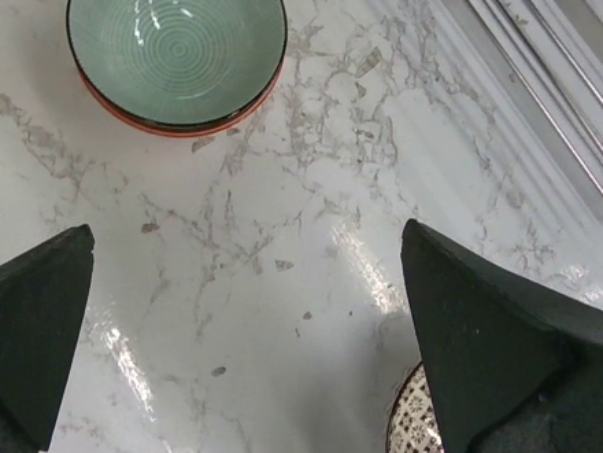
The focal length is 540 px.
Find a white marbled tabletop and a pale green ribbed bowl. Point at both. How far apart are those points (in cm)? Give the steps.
White marbled tabletop: at (258, 181), depth ≈ 34.0 cm
Pale green ribbed bowl: at (176, 24), depth ≈ 31.9 cm
Offset in the image plane ≈ 10.6 cm
Depth offset = 34.0 - 31.9 = 2.1 cm
Total distance = √(offset in the image plane² + depth offset²) = √(10.6² + 2.1²) = 10.8 cm
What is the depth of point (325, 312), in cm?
33.0
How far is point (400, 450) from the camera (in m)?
0.305
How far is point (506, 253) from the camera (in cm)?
35.3
